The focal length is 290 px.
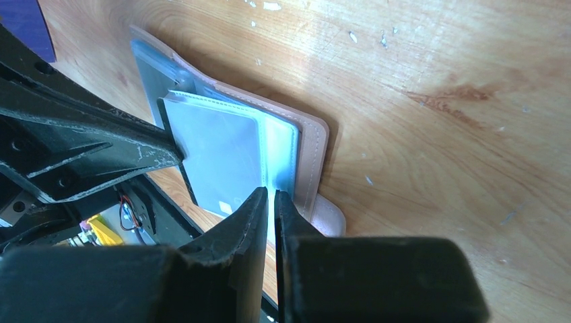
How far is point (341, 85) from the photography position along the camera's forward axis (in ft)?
0.348

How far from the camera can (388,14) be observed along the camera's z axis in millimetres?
85

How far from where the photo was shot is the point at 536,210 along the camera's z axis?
80 millimetres

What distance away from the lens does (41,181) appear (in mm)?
158

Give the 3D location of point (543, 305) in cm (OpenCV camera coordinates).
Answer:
(8.2, 4.5, 9.0)

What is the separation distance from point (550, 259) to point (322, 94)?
8.8cm

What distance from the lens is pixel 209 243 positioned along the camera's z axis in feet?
0.262

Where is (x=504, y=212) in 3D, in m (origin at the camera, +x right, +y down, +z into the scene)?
(0.067, 0.016, 0.086)

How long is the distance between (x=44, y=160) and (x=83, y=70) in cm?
21.8

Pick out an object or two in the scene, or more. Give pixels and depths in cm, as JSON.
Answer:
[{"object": "thin greyish card", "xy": [216, 158], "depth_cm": 15.7}]

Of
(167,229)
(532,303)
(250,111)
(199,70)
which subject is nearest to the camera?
(532,303)

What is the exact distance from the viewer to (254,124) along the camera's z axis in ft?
0.430

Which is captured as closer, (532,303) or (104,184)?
(532,303)

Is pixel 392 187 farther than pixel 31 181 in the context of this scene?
No

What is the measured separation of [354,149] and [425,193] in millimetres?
30

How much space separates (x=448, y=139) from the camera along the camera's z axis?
0.088 metres

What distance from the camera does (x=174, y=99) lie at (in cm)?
14.0

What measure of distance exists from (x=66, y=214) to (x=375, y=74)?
1.332ft
